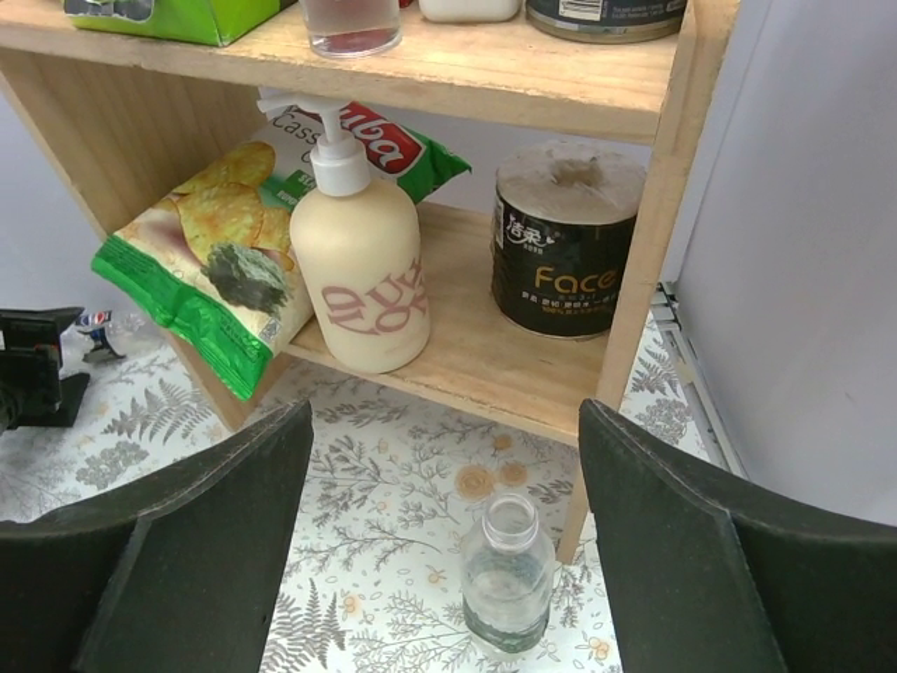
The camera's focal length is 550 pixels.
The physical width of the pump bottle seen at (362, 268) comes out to 7 centimeters.
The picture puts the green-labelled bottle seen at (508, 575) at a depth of 32 centimeters.
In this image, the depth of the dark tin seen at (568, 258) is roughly 35 centimeters.
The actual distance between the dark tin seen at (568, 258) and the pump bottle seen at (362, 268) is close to 13 centimeters.
